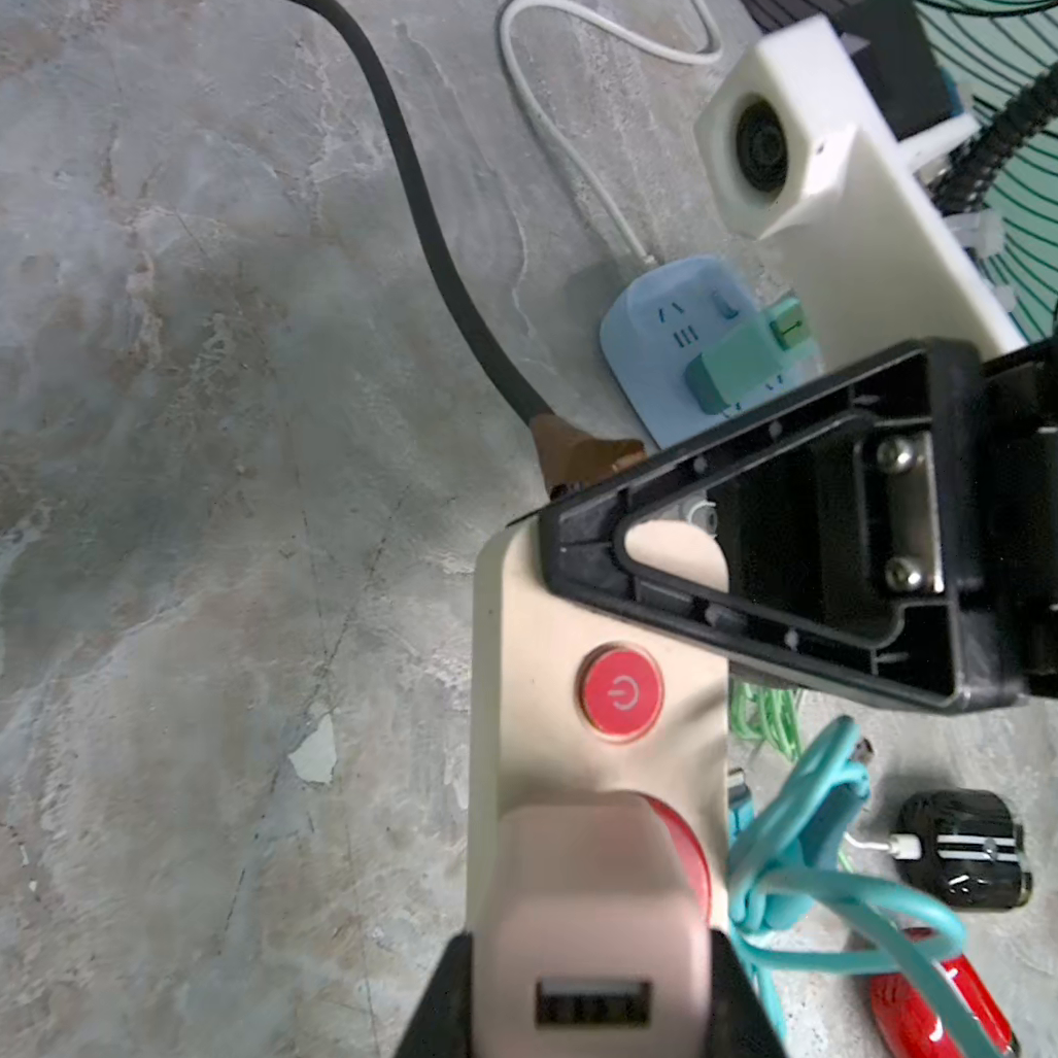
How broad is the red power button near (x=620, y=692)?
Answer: 1.6 cm
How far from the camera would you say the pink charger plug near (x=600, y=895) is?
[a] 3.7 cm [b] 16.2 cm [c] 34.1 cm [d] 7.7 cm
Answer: [d]
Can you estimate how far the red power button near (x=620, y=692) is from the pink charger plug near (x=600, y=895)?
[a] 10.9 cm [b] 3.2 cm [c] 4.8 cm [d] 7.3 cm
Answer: [c]
